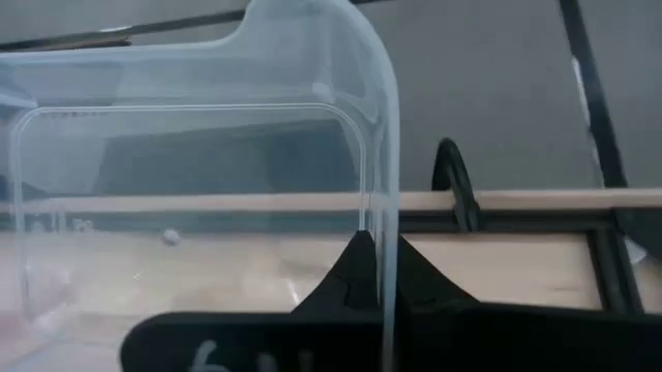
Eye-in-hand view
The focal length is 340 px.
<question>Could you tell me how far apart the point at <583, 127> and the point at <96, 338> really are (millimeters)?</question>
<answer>1501 millimeters</answer>
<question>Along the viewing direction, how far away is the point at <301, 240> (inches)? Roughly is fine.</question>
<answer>14 inches</answer>
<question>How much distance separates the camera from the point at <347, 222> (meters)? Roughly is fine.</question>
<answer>0.36 meters</answer>
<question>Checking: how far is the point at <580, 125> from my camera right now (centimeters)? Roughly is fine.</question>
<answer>122 centimeters</answer>
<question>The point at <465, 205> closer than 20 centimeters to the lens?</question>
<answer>Nope</answer>
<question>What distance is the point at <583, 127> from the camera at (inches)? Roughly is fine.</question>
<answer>48 inches</answer>
